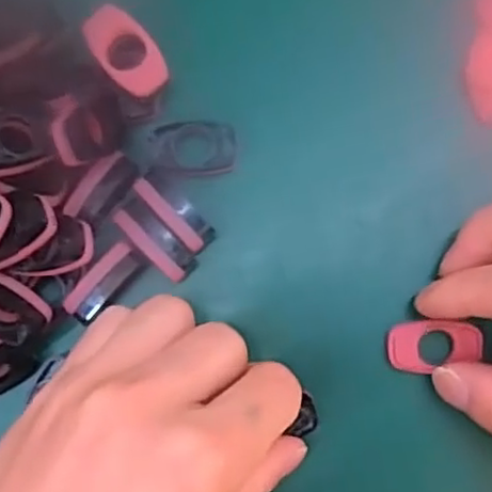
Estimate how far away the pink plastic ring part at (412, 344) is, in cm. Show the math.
Edges: (385, 346), (484, 346)
True span ≈ 3.6 cm
Span in pixels = 484 − 385 = 99 px
Focal length ≈ 740 px
Depth = focal length × true span ÷ span in pixels = 740 × 3.6 ÷ 99 = 26.9 cm
